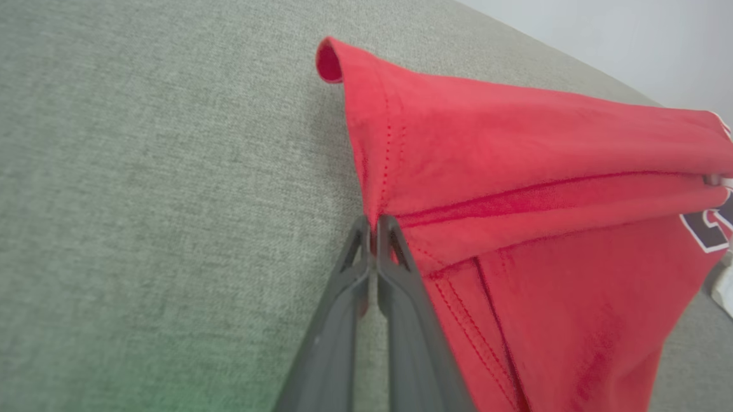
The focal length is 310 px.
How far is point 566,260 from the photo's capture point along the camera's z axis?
0.147 metres

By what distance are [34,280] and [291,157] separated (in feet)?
0.278

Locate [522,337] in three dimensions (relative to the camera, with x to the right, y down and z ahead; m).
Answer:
(0.062, 0.052, 0.119)

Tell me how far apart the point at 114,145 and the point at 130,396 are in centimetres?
7.8

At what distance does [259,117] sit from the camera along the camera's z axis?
0.127 metres

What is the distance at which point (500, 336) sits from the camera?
11.7 cm

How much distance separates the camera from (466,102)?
136 mm

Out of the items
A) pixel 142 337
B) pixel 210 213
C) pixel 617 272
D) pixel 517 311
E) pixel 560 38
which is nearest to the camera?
pixel 142 337

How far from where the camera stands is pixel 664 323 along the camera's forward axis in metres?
0.148

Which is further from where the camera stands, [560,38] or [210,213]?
[560,38]

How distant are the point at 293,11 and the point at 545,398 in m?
0.220

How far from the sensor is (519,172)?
0.135m

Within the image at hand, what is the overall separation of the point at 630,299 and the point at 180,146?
8.48 inches

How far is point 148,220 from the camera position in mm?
96

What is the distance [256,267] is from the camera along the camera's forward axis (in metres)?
0.100

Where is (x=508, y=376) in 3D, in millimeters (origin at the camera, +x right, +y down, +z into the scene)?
(53, 64, 111)

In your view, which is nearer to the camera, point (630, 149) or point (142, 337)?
point (142, 337)

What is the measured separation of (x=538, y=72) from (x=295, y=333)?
0.288 metres

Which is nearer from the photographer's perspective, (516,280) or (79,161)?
(79,161)

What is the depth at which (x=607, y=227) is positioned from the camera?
167mm

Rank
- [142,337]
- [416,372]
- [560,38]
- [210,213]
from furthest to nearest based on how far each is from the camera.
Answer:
[560,38] > [210,213] > [142,337] > [416,372]

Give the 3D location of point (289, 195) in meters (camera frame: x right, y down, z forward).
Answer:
(-0.028, -0.004, 0.115)

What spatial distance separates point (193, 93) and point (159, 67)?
1.8 centimetres
